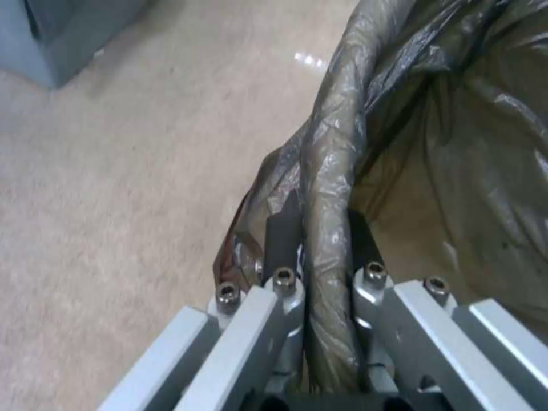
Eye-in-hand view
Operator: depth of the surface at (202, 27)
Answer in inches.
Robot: 26.8 in
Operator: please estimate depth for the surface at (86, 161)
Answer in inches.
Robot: 18.0 in
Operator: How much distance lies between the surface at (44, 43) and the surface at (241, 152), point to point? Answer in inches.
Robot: 13.5 in
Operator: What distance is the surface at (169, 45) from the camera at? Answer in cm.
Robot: 62.9 cm
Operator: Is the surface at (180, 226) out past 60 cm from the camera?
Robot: No
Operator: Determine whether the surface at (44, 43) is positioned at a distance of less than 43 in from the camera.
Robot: Yes
